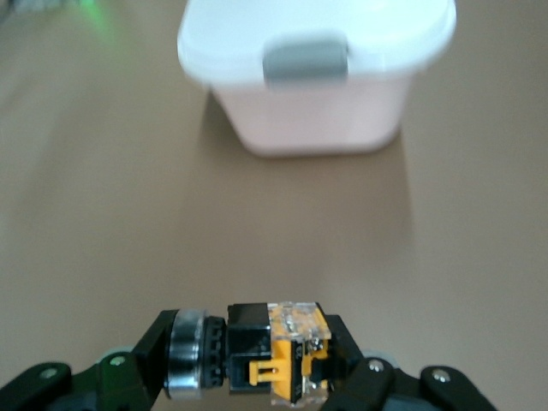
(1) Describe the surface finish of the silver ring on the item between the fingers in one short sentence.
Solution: The ring has a smooth, shiny metallic finish.
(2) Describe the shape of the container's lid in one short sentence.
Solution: The lid is roughly rectangular with rounded corners.
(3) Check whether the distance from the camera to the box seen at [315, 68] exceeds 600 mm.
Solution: nope
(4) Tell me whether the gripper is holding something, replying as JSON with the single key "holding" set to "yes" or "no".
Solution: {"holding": "yes"}
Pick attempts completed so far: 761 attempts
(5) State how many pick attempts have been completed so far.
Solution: 761 attempts
